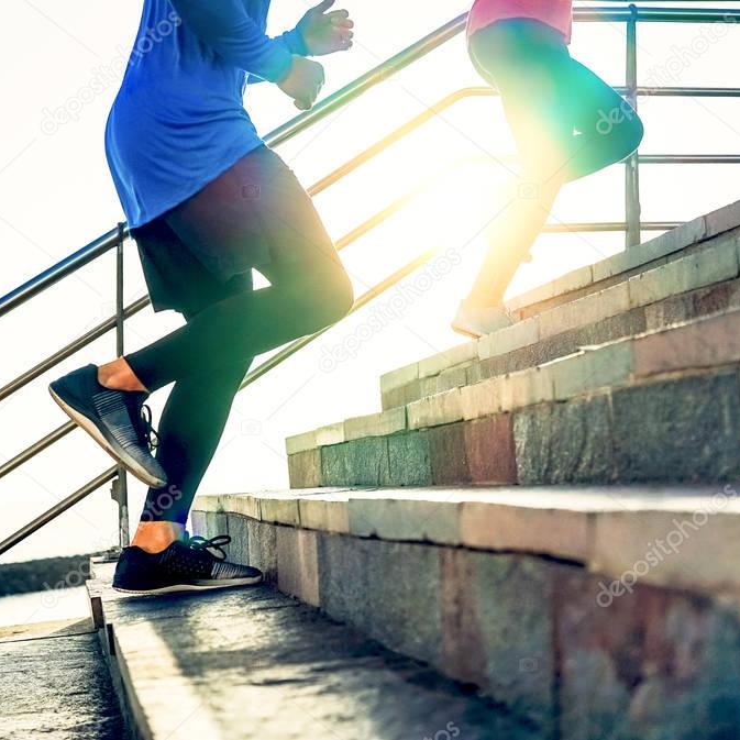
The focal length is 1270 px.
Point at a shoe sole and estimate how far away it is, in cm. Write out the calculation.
Location: (192, 587)
Opposite edges: (112, 589), (263, 580)
Size in the image = √((263 - 112)² + (589 - 580)²) = 151 px
True size ≈ 30.7 cm
Depth = focal length × true size / size in the image = 1270 × 30.7 / 151 = 258.2 cm
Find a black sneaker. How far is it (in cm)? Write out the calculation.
Location: (180, 569)
Opposite edges: (116, 572), (263, 574)
Size in the image = √((263 - 116)² + (574 - 572)²) = 147 px
True size ≈ 29.8 cm
Depth = focal length × true size / size in the image = 1270 × 29.8 / 147 = 257.5 cm
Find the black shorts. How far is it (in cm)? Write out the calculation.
Location: (228, 234)
Opposite edges: (147, 284), (302, 187)
Size in the image = √((302 - 147)² + (284 - 187)²) = 183 px
True size ≈ 34.3 cm
Depth = focal length × true size / size in the image = 1270 × 34.3 / 183 = 238.0 cm
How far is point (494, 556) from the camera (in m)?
1.661
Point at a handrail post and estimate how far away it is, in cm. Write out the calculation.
Location: (119, 352)
Opposite edges: (121, 222), (121, 548)
Size in the image = 548 - 222 = 326 px
True size ≈ 81.1 cm
Depth = focal length × true size / size in the image = 1270 × 81.1 / 326 = 315.9 cm
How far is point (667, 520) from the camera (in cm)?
143.6
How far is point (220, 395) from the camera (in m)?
2.534
